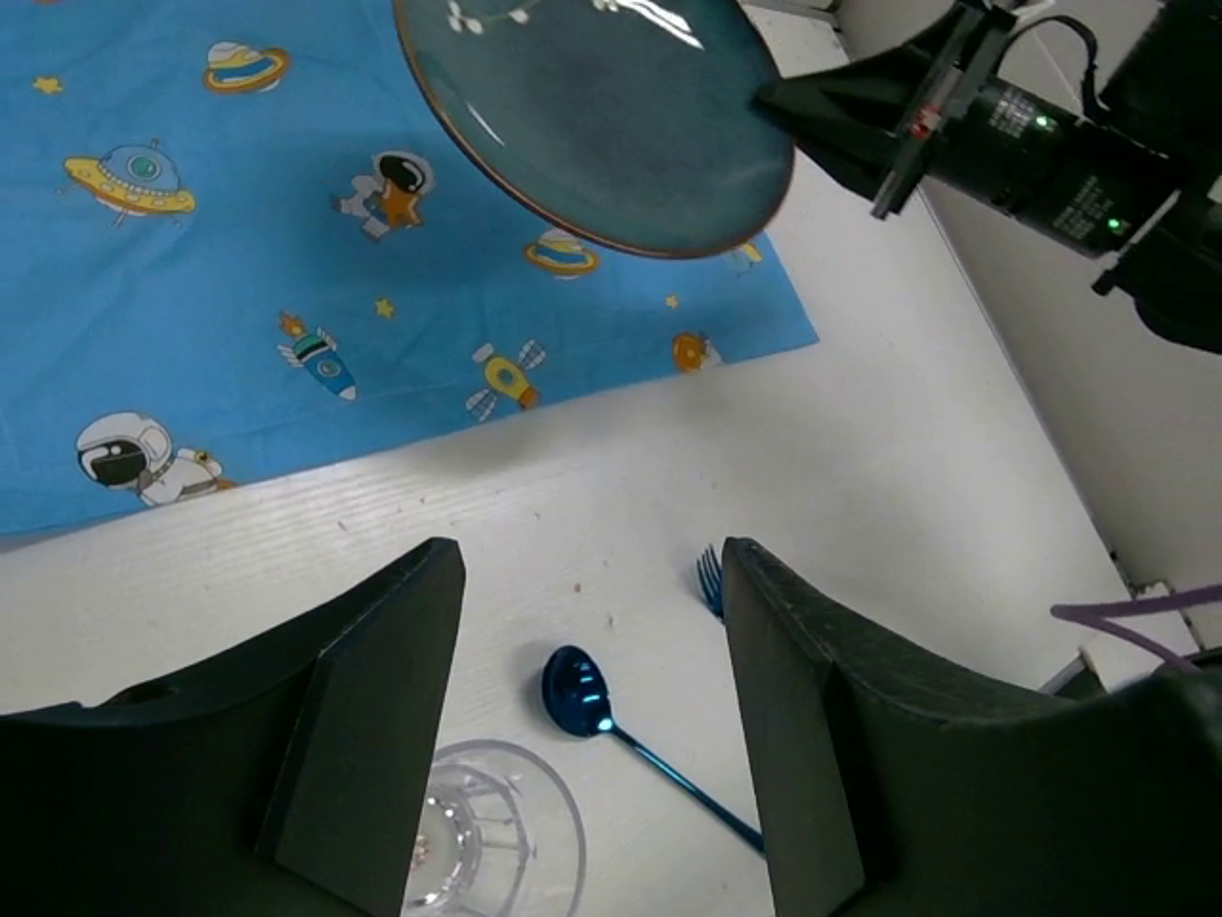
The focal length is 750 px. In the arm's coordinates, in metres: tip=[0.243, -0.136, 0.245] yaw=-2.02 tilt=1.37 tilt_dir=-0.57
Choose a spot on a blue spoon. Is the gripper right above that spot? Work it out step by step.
Blue spoon: at (575, 686)
Where the gripper would land: (350, 705)
Offset right in the picture ≈ 0.102 m
Offset up in the picture ≈ 0.012 m
Picture right, in the arm's axes = (cos(yaw), sin(yaw)) = (cos(-2.02), sin(-2.02)) = (-0.434, -0.901)
Picture up, in the arm's axes = (-sin(yaw), cos(yaw)) = (0.901, -0.434)
Move = offset right * picture right + offset up * picture up = 0.102 * (-0.434, -0.901) + 0.012 * (0.901, -0.434) = (-0.033, -0.097) m
Target = tip + move = (0.243, -0.136) + (-0.033, -0.097) = (0.210, -0.233) m
Distance to move = sqrt((-0.033)^2 + (-0.097)^2) = 0.102 m
Lined up (within 0.02 m)? 0.102 >= 0.02, so no
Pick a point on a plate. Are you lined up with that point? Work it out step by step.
Plate: at (604, 109)
Where the gripper would land: (350, 705)
Offset right in the picture ≈ 0.052 m
Offset up in the picture ≈ 0.257 m
Picture right, in the arm's axes = (cos(yaw), sin(yaw)) = (cos(-2.02), sin(-2.02)) = (-0.434, -0.901)
Picture up, in the arm's axes = (-sin(yaw), cos(yaw)) = (0.901, -0.434)
Move = offset right * picture right + offset up * picture up = 0.052 * (-0.434, -0.901) + 0.257 * (0.901, -0.434) = (0.209, -0.158) m
Target = tip + move = (0.243, -0.136) + (0.209, -0.158) = (0.452, -0.294) m
Distance to move = sqrt(0.209^2 + (-0.158)^2) = 0.262 m
Lined up (within 0.02 m)? 0.262 >= 0.02, so no
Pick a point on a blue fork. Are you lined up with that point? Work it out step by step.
Blue fork: at (707, 568)
Where the gripper would land: (350, 705)
Offset right in the picture ≈ 0.202 m
Offset up in the picture ≈ 0.094 m
Picture right, in the arm's axes = (cos(yaw), sin(yaw)) = (cos(-2.02), sin(-2.02)) = (-0.434, -0.901)
Picture up, in the arm's axes = (-sin(yaw), cos(yaw)) = (0.901, -0.434)
Move = offset right * picture right + offset up * picture up = 0.202 * (-0.434, -0.901) + 0.094 * (0.901, -0.434) = (-0.003, -0.223) m
Target = tip + move = (0.243, -0.136) + (-0.003, -0.223) = (0.240, -0.359) m
Distance to move = sqrt((-0.003)^2 + (-0.223)^2) = 0.223 m
Lined up (within 0.02 m)? 0.223 >= 0.02, so no
